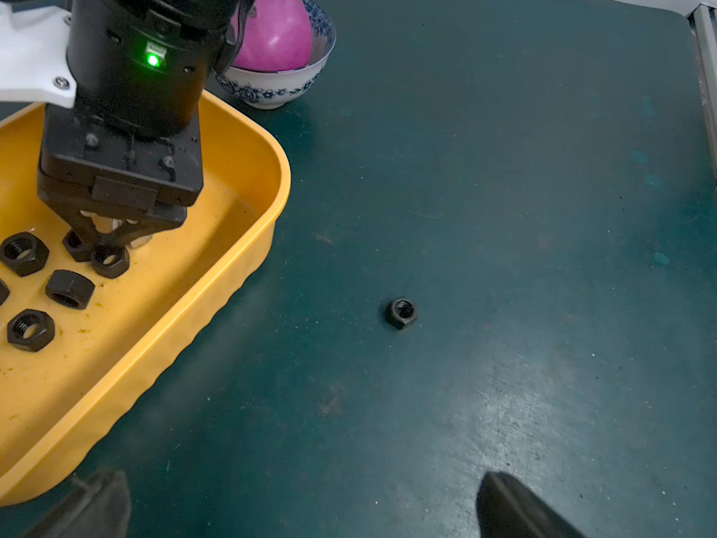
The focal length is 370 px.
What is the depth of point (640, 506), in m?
0.21
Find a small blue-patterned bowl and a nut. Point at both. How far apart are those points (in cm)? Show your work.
Small blue-patterned bowl: at (266, 90), depth ≈ 29.0 cm
Nut: at (21, 252), depth ≈ 24.7 cm
Difference in the image plane ≈ 19.9 cm
Depth difference = 29.0 − 24.7 = 4.3 cm
Total distance = √(difference in the image plane² + depth difference²) = √(19.9² + 4.3²) = 20.4 cm
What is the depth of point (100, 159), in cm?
16.0
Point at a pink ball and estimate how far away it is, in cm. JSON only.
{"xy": [277, 41], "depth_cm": 27.3}
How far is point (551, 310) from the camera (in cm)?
26.3
